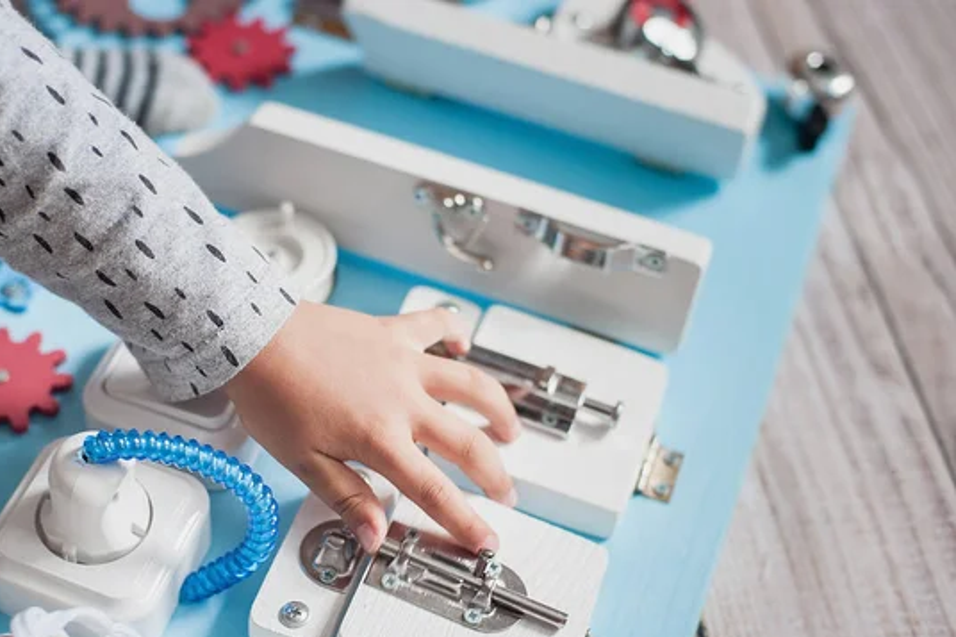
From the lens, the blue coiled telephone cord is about 0.612 m away.
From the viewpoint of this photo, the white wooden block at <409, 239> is 0.734 m away.
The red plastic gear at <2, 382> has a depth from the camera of 0.688 m.
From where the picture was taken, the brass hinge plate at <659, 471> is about 0.697 m away.
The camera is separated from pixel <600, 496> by 0.665 m.
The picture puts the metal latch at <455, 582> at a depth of 0.628 m.
